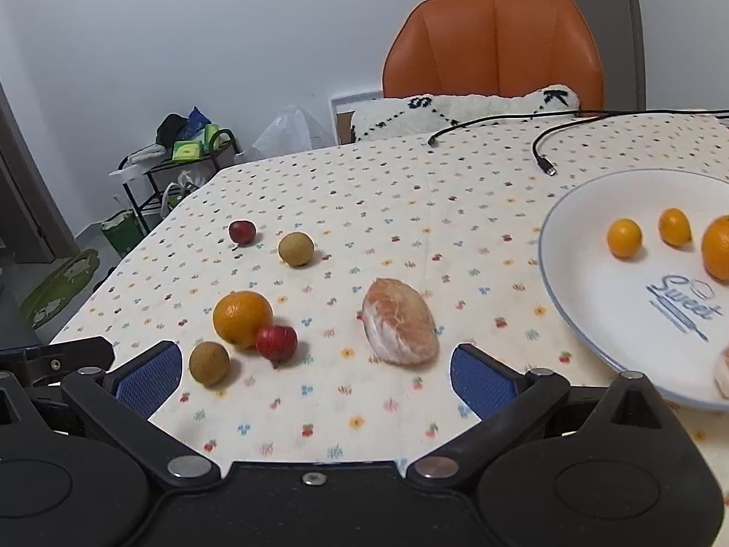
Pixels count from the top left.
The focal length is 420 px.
What gripper opening do I need for the brown-green fruit @ x=297, y=250? Tell me briefly. Answer: Side to side, the width of the brown-green fruit @ x=297, y=250 is about 27 mm.
How far is the brown-green fruit @ x=297, y=250 to the orange @ x=240, y=314? Tell me briefly. Answer: The distance from the brown-green fruit @ x=297, y=250 to the orange @ x=240, y=314 is 86 mm.
From where this photo was taken, how far away is the orange @ x=240, y=314? Tell me briefly. Answer: Looking through the camera, the orange @ x=240, y=314 is about 253 mm away.
